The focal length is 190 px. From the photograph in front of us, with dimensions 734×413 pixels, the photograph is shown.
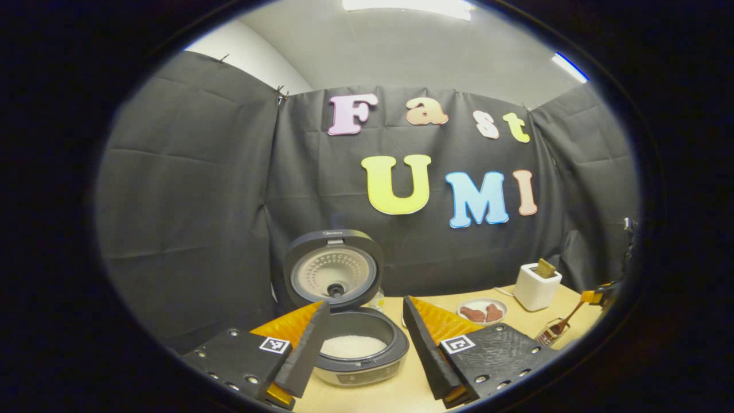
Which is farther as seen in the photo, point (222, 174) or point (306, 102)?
point (306, 102)

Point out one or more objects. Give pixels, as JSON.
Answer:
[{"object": "spoon", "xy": [570, 314]}, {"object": "rice cooker", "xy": [358, 344]}]

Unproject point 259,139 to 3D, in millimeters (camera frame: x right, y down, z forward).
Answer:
(-613, -443, 853)

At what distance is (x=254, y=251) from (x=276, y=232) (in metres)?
0.171

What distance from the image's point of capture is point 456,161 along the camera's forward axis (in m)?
0.853

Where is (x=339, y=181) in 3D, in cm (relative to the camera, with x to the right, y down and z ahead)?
(-13.4, -14.5, 89.8)

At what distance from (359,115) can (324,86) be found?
2330 millimetres

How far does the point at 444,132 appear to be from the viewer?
2.889 ft

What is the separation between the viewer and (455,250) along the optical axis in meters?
0.803

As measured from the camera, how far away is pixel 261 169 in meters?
0.878

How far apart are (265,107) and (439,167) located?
1.119 meters

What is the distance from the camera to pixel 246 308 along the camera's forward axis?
0.609 m

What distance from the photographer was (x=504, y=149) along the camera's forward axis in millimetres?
832

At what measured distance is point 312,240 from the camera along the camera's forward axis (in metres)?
0.351

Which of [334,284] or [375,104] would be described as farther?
[375,104]

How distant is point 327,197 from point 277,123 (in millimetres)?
672

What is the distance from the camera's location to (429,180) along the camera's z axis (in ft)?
2.804

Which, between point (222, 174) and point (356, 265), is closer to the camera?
point (356, 265)
